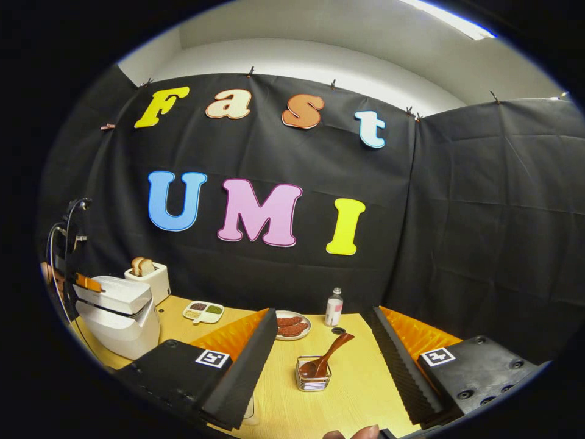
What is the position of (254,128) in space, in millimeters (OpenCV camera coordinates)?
(-205, -504, 856)

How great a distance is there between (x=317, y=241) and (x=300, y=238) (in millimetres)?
87

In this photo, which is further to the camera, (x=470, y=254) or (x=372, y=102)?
(x=372, y=102)

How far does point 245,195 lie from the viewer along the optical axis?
2.815ft

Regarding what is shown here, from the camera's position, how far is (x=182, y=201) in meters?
0.810

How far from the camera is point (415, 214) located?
939 millimetres

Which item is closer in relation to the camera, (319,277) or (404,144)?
(319,277)

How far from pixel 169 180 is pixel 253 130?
1.616ft

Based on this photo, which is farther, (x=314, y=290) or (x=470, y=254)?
(x=314, y=290)

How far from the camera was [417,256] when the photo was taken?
2.800 ft

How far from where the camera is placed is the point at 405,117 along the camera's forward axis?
3.560 ft

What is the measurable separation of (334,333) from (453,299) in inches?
22.03

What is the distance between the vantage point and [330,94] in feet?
3.225

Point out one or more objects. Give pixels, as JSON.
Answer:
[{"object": "cooker", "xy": [116, 314]}, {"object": "wire chopstick holder", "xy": [313, 383]}]

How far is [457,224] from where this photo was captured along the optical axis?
66.8 centimetres

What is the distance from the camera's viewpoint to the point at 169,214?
0.791 meters

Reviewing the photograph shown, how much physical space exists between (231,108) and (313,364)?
1227mm

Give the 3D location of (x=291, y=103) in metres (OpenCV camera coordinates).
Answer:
(-0.036, -0.731, 0.917)
